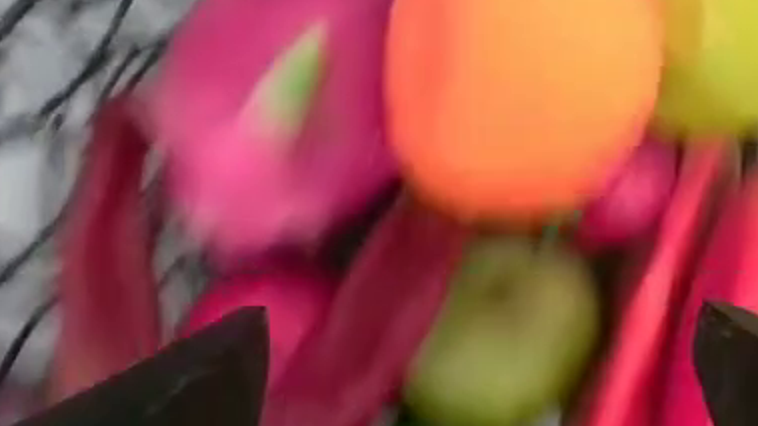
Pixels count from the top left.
If you cropped inward from the left edge of this photo, which would be cut off first, the pink dragonfruit at (265, 109) or the orange at (527, 11)?
The pink dragonfruit.

If the robot clears objects from right to left in the image, which does it pick first, the pink dragonfruit at (265, 109) or the orange at (527, 11)?
The orange.

